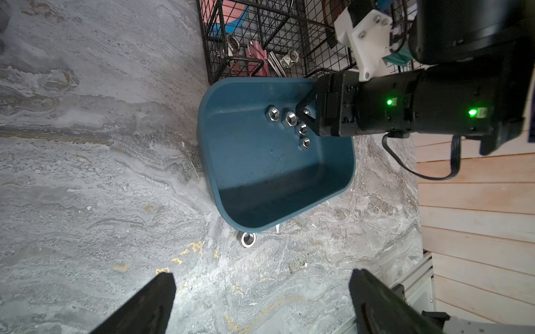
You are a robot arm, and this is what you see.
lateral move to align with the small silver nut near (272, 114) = Right 15 mm
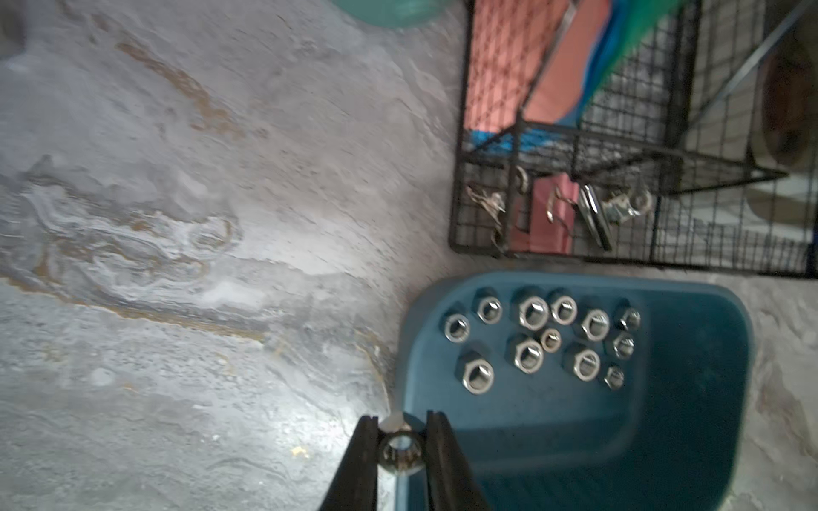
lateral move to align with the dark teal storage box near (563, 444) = Right 135 mm
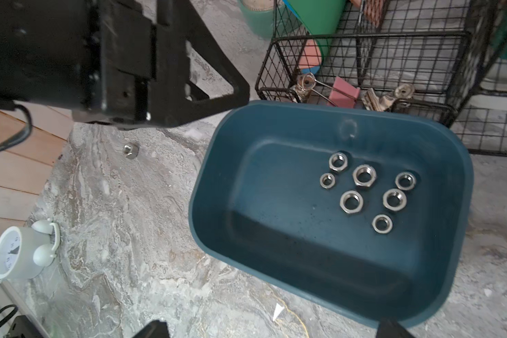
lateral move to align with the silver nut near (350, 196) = Right 82 mm
